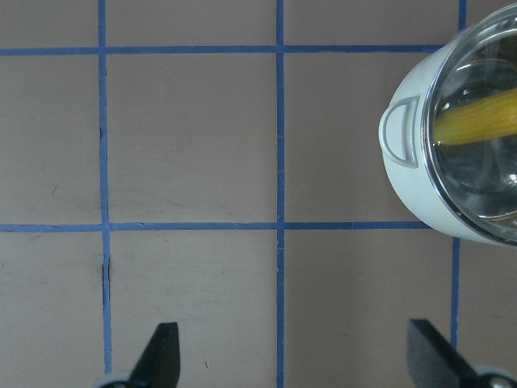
Is the corn at pixel (487, 119) on the left or right of the gripper as seen in the photo? Right.
Is the lid at pixel (469, 125) on the left or right of the gripper as seen in the photo? Right.
Find how much the lid at pixel (469, 125) is above or below the end effector axis, per the wrist camera. Up by 108 mm.
How far is the corn at pixel (487, 119) from the tool's pointing line, up or down, in the wrist camera image? Up by 115 mm.
